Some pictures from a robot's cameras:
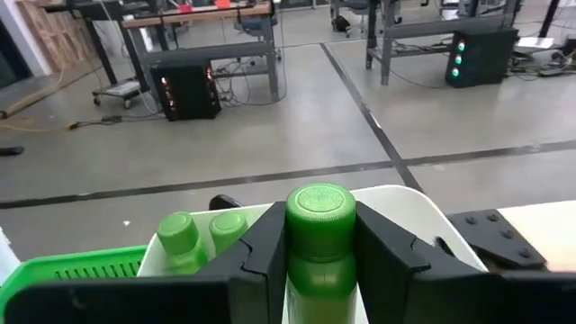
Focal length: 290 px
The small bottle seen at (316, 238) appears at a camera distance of 0.09 m.
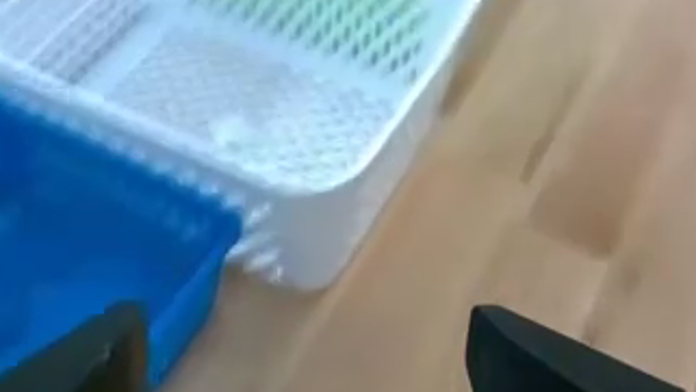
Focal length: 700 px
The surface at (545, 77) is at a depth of 0.38 m.
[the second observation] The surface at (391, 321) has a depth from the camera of 0.29 m.
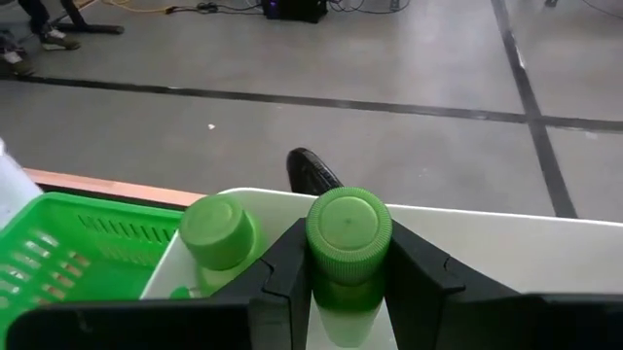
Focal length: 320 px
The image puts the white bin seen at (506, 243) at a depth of 0.13 m.
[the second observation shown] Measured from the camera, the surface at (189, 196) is 0.25 m away.
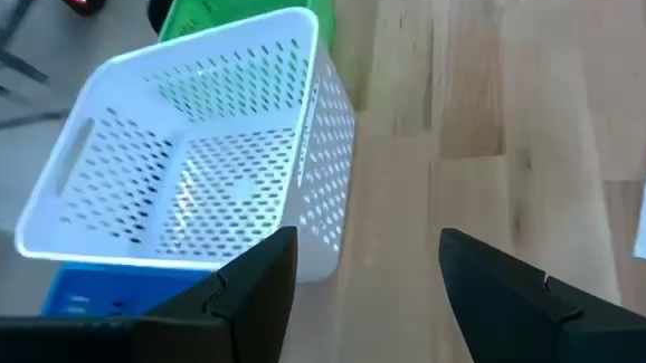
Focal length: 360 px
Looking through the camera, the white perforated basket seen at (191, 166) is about 0.31 m away.
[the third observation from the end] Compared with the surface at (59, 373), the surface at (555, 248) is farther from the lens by 0.24 m.
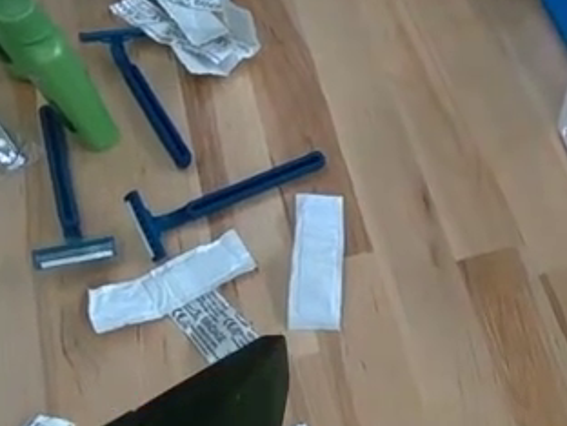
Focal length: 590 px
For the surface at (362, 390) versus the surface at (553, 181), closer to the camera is the surface at (362, 390).
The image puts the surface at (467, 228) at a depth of 0.34 m.
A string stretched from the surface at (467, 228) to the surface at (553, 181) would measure 0.07 m.
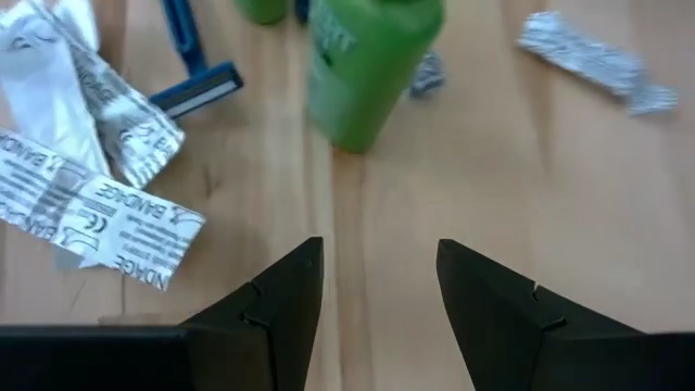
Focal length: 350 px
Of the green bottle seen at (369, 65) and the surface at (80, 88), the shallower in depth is the green bottle seen at (369, 65).
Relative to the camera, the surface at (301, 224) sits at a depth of 0.15 m.
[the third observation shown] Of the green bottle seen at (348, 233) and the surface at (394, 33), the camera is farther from the surface at (394, 33).
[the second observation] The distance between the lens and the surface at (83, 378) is 0.07 m.
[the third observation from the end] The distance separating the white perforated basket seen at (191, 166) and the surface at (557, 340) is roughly 0.30 m.
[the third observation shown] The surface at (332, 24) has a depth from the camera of 2.41 m.
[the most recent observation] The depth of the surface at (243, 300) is 0.07 m.
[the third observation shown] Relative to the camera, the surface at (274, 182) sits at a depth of 1.39 m.
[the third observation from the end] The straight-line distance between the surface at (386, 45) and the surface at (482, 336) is 0.25 m.
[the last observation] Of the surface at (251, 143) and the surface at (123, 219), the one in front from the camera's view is the surface at (123, 219).
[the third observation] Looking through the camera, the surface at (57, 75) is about 2.16 m away.
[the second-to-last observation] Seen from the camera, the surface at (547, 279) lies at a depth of 0.32 m.
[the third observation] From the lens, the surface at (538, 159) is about 1.38 m away.
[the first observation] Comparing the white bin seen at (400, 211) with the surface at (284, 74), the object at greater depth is the surface at (284, 74).
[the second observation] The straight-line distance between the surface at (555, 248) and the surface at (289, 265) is 0.12 m.
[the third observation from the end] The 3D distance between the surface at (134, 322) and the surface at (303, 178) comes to 0.13 m.
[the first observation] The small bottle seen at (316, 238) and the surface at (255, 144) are 2.16 m apart.
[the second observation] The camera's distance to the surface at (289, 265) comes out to 0.28 m.
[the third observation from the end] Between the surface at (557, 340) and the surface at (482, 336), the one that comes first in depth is the surface at (557, 340).
